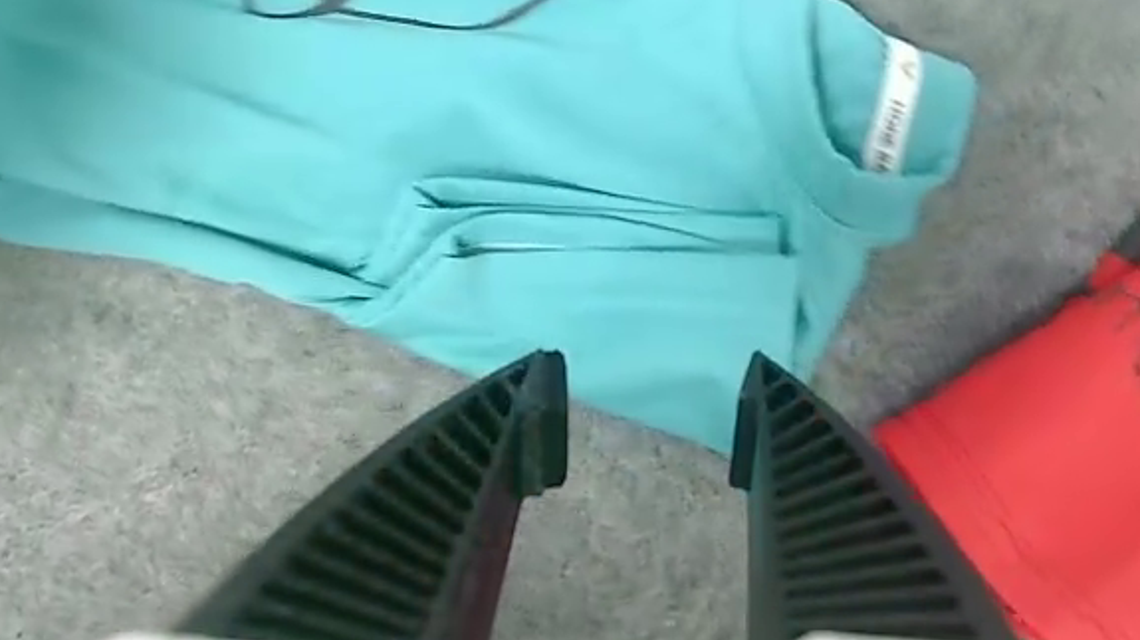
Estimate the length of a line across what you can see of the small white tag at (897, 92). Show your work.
Real size ≈ 3.9 cm
Edge pixels: (880, 170), (909, 45)
Size in pixels = √((909 - 880)² + (170 - 45)²) = 128 px
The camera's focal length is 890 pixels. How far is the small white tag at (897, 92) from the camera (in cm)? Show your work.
Depth = focal length · real size / size in pixels = 890 · 3.9 / 128 = 27.1 cm
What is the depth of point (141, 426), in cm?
26.5
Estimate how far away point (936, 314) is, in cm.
29.6
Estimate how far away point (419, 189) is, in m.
0.26
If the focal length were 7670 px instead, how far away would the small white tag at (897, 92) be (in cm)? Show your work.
Depth = focal length · real size / size in pixels = 7670 · 3.9 / 128 = 233.7 cm
